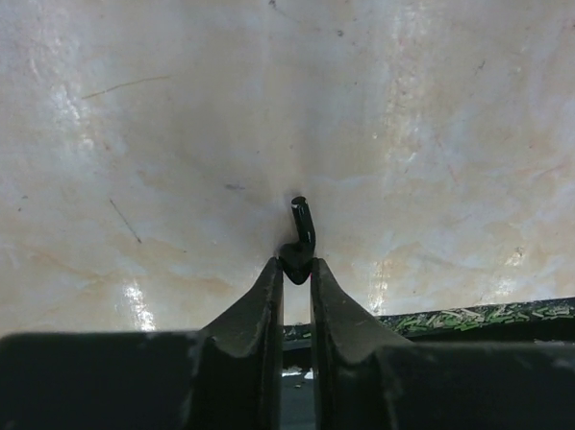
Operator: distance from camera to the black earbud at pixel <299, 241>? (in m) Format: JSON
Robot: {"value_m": 0.146}
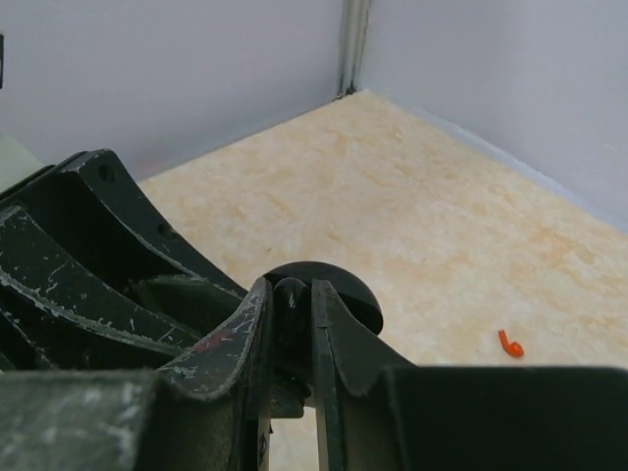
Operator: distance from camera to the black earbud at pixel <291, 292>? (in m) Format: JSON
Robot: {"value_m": 0.140}
